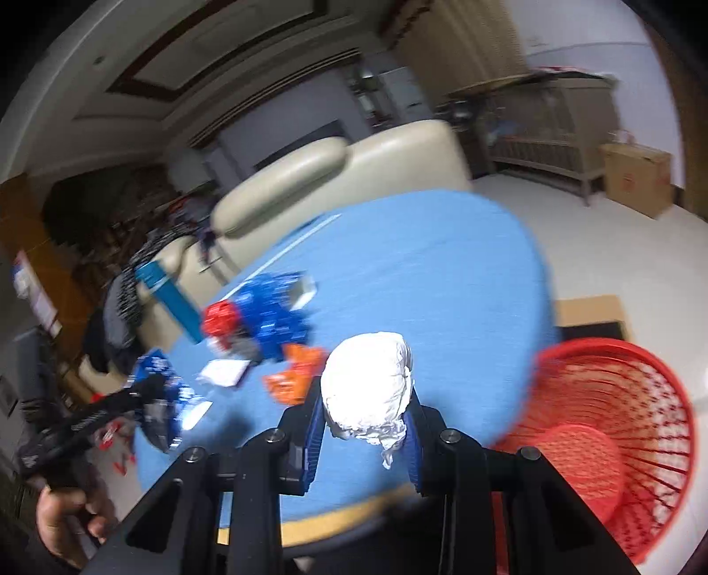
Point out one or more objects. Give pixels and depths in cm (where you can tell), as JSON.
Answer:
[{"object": "red mesh basket", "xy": [620, 424]}, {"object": "crumpled white paper ball", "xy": [369, 389], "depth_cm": 9.6}]

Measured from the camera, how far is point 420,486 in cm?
6.4

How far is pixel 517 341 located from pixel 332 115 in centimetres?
490.4

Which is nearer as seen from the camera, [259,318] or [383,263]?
[259,318]

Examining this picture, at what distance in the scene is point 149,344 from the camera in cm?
105.3

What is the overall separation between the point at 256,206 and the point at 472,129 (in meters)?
2.353

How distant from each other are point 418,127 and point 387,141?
0.405 feet

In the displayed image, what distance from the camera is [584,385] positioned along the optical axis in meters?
0.216

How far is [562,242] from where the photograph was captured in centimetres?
111.7

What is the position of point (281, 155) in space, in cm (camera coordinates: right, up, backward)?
(-131.2, 267.2, -400.0)

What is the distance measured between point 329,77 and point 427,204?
474.0 cm

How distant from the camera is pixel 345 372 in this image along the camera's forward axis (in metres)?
0.103

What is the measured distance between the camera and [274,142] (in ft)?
12.619

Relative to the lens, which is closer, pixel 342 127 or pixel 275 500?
pixel 275 500

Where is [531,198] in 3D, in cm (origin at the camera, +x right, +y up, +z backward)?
(127.1, 82.0, -157.1)

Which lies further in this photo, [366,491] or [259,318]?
[259,318]

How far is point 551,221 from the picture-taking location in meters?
1.281

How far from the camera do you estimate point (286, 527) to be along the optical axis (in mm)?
162
